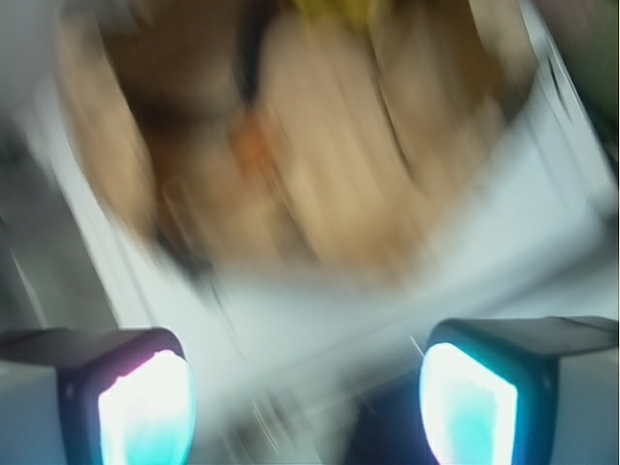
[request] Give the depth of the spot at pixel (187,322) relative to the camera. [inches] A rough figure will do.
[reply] about 10 in
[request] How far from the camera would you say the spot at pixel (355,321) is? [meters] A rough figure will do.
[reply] about 0.25 m
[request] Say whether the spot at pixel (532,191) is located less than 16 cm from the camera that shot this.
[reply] no
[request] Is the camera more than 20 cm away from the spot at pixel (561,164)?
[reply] yes
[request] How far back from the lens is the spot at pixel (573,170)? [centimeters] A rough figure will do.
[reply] about 25 cm
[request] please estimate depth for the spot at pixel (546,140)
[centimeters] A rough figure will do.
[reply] about 25 cm
